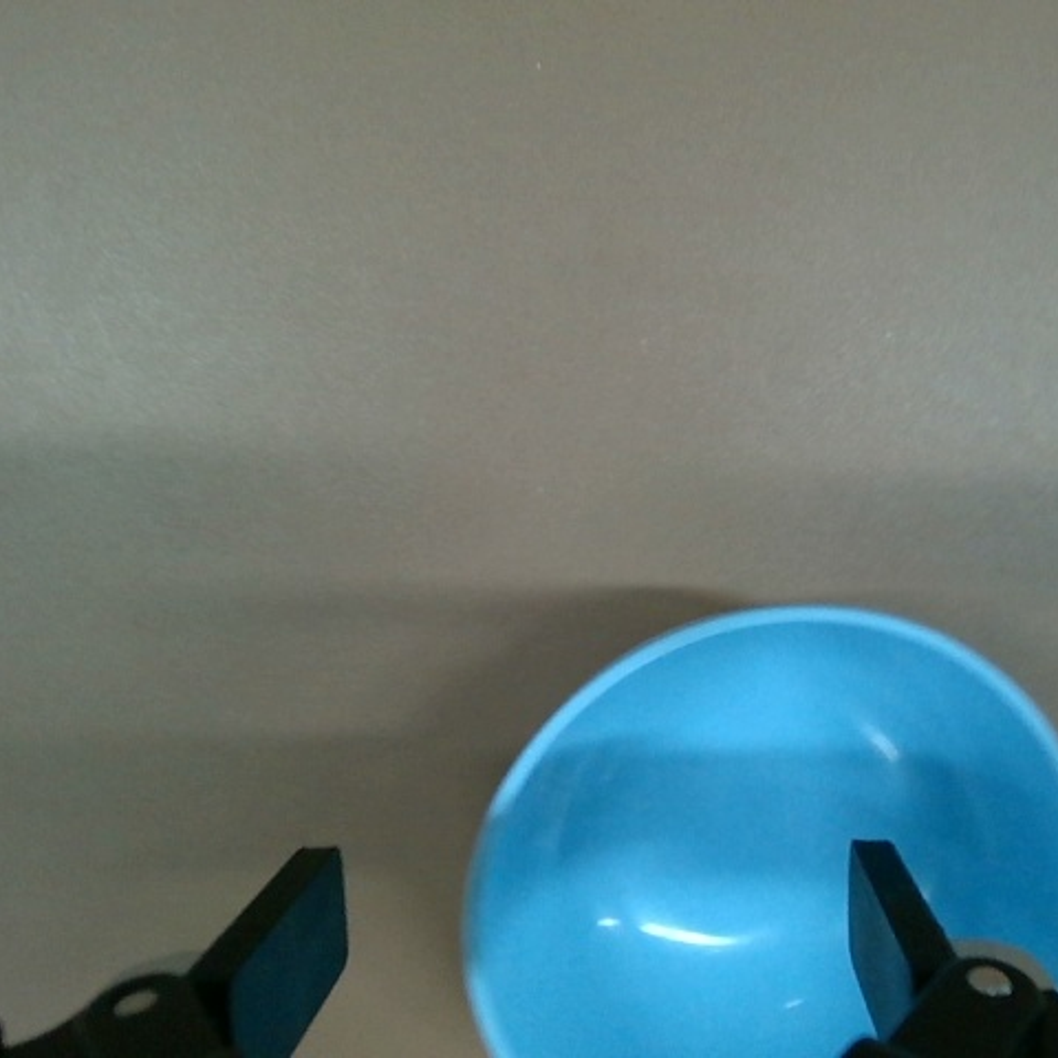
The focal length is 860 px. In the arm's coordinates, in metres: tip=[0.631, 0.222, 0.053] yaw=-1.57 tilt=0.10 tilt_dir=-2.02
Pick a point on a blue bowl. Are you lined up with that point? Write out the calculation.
Blue bowl: at (660, 882)
Going straight down, the gripper lands at: (597, 787)
Error right in the image ≈ 0.016 m
Error up in the image ≈ -0.032 m
Image right, in the arm's axes = (cos(yaw), sin(yaw)) = (cos(-1.57), sin(-1.57)) = (0.001, -1.000)
Image up, in the arm's axes = (-sin(yaw), cos(yaw)) = (1.000, 0.001)
Move = error right * image right + error up * image up = 0.016 * (0.001, -1.000) + (-0.032) * (1.000, 0.001) = (-0.032, -0.016) m
Target = tip + move = (0.631, 0.222) + (-0.032, -0.016) = (0.599, 0.206) m
Length of the move = sqrt((-0.032)^2 + (-0.016)^2) = 0.036 m
Lined up (within 0.02 m)? 0.036 >= 0.02, so no
